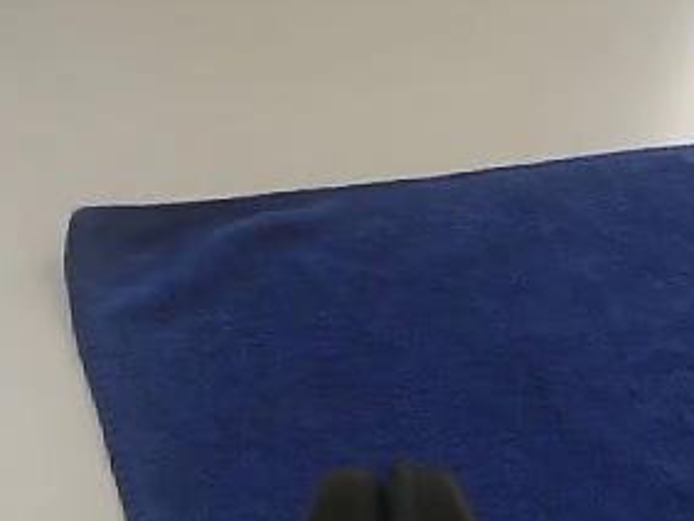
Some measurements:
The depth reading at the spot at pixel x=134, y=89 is 52 centimeters.
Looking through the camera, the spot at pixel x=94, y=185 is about 47 centimeters away.
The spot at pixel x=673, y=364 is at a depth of 42 centimeters.
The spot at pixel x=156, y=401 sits 39 centimeters from the camera.
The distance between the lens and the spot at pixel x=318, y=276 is 44 centimeters.
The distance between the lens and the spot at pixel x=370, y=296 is 43 centimeters.
